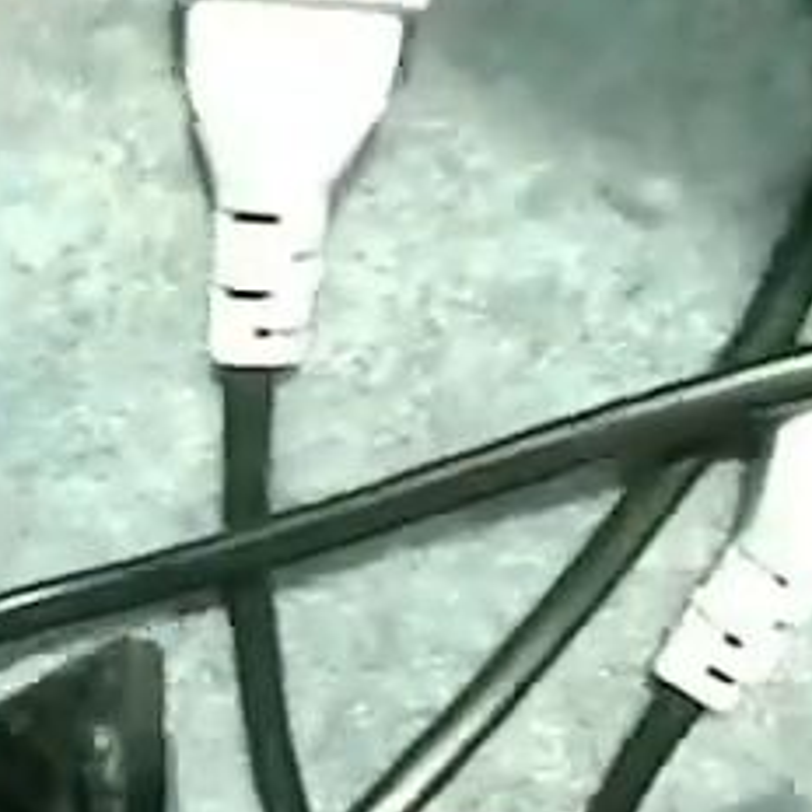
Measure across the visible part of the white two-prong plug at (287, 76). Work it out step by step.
Actual size ≈ 2.0 cm
Edge pixels: (184, 40), (382, 110)
Apparent size = √((382 - 184)² + (110 - 40)²) = 210 px
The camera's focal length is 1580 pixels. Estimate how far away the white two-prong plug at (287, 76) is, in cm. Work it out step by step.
Depth = focal length · actual size / apparent size = 1580 · 2.0 / 210 = 15.0 cm
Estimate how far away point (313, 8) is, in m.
0.151
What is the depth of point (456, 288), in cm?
15.6
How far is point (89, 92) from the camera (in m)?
0.154
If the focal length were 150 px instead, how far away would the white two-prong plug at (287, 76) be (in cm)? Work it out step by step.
Depth = focal length · actual size / apparent size = 150 · 2.0 / 210 = 1.4 cm
